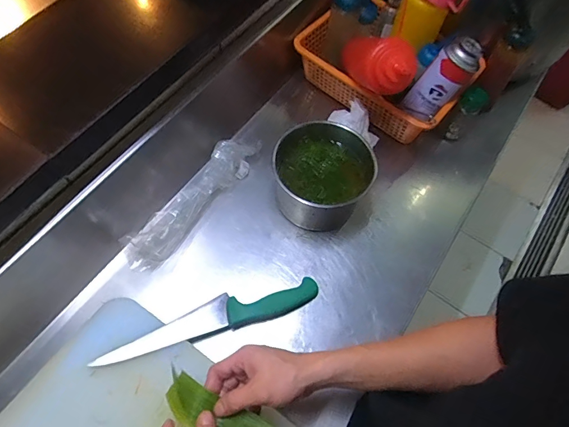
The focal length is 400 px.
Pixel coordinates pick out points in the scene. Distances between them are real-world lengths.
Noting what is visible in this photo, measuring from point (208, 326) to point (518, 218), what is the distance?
56.73 inches

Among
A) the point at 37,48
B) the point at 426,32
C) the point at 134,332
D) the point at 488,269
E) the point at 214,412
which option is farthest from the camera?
the point at 488,269

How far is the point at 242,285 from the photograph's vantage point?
0.611m

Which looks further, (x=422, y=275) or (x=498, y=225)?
(x=498, y=225)

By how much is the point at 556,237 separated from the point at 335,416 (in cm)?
142.7

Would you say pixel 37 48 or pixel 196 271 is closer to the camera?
pixel 196 271

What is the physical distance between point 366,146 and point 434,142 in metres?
0.202

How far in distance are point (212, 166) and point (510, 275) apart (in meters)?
1.317

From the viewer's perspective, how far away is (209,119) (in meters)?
0.706

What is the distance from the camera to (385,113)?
695mm

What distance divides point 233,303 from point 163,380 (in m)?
0.134

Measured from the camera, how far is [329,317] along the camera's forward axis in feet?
1.975

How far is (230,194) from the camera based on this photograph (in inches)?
27.36

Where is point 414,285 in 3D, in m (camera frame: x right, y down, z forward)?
(0.208, 0.115, 0.642)

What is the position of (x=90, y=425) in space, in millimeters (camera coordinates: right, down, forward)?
(-239, 260, 494)

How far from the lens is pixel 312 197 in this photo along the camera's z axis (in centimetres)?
61.6

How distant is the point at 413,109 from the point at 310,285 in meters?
0.340

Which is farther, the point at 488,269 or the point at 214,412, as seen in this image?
the point at 488,269

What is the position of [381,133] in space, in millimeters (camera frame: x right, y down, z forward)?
(183, -151, 758)

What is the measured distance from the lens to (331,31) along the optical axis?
0.733 metres

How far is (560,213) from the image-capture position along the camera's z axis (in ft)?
5.253

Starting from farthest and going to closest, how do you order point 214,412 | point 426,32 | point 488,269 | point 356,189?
point 488,269, point 426,32, point 356,189, point 214,412

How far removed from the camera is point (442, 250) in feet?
2.211
